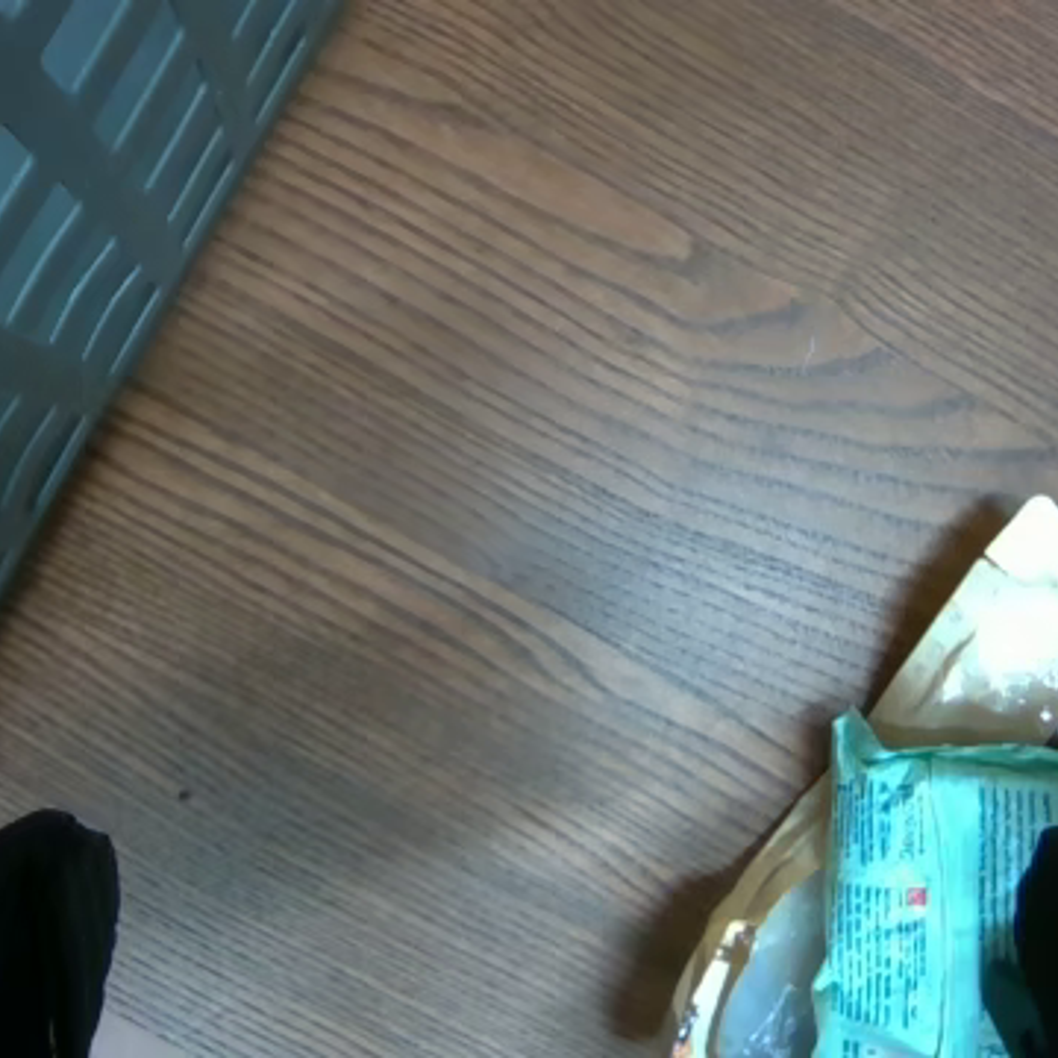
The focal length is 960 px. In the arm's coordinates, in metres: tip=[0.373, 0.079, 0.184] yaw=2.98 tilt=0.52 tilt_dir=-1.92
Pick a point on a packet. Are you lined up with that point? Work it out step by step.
Packet: at (1047, 665)
Spot straight below the gripper: (489, 677)
Gap right in the image ≈ 0.154 m
Gap up in the image ≈ 0.006 m
Image right, in the arm's axes = (cos(yaw), sin(yaw)) = (cos(2.98), sin(2.98)) = (-0.987, 0.161)
Image up, in the arm's axes = (-sin(yaw), cos(yaw)) = (-0.161, -0.987)
Move = gap right * image right + gap up * image up = 0.154 * (-0.987, 0.161) + 0.006 * (-0.161, -0.987) = (-0.153, 0.019) m
Target = tip + move = (0.373, 0.079) + (-0.153, 0.019) = (0.220, 0.098) m
Distance to move = sqrt((-0.153)^2 + 0.019^2) = 0.154 m
Lined up (within 0.02 m)? 0.154 >= 0.02, so no
